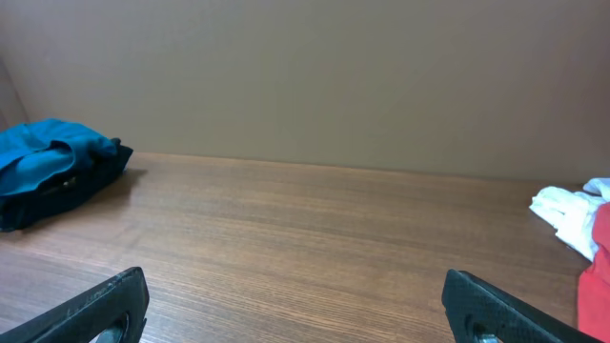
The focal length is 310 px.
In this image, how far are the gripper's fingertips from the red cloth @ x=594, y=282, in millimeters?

392 millimeters

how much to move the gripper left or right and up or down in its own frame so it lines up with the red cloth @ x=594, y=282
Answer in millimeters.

306 millimeters right / 170 millimeters down

